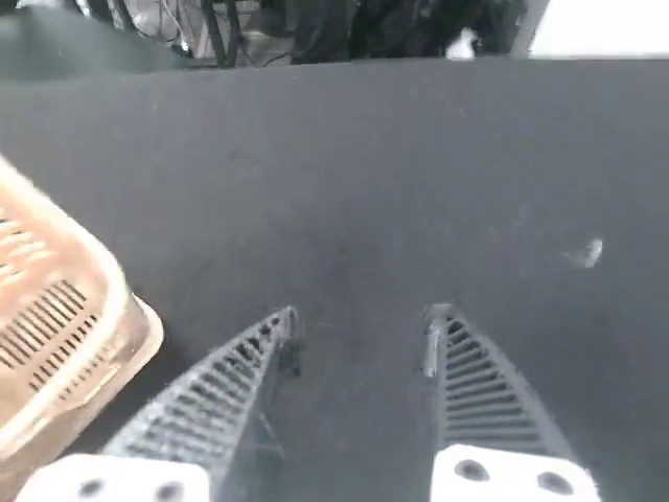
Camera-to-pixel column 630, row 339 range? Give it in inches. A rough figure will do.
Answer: 10 in.
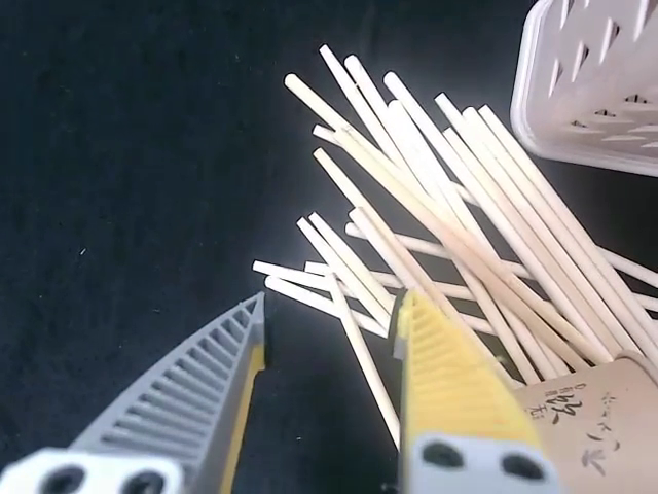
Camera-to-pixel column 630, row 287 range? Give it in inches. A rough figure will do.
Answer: 8 in.
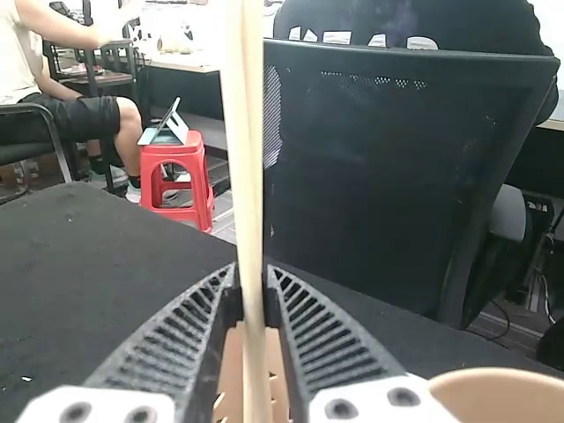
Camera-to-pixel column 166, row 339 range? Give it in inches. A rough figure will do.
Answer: 4 in.
